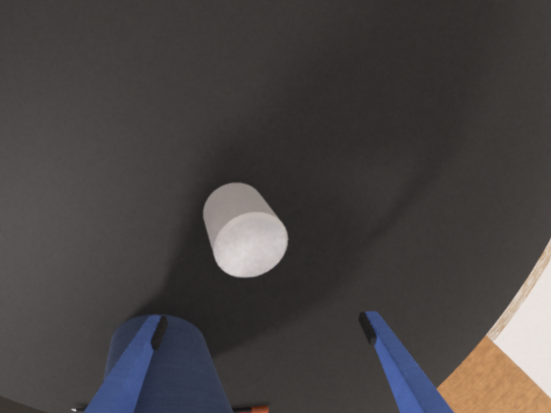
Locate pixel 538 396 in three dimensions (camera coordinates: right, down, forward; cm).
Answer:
(202.6, 145.4, 136.6)

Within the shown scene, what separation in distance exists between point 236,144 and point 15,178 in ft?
0.290

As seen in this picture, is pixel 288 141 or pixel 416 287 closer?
pixel 288 141

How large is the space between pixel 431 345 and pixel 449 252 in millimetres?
127

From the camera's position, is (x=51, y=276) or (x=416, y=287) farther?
(x=416, y=287)

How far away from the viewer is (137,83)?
0.295 feet

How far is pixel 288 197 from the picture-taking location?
0.421 ft

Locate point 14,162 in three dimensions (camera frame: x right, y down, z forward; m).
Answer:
(-0.097, -0.016, 0.083)

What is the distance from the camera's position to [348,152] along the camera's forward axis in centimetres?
12.9

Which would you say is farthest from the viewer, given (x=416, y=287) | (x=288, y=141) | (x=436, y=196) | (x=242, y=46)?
(x=416, y=287)

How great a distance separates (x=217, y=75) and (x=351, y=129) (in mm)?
61

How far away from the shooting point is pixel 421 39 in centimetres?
11.8

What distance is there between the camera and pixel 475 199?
18.0cm

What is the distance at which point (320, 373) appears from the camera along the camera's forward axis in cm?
20.0

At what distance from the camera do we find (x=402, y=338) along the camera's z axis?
0.727ft

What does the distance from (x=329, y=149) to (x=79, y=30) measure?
0.108 meters

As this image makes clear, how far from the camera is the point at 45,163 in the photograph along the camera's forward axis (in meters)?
0.088
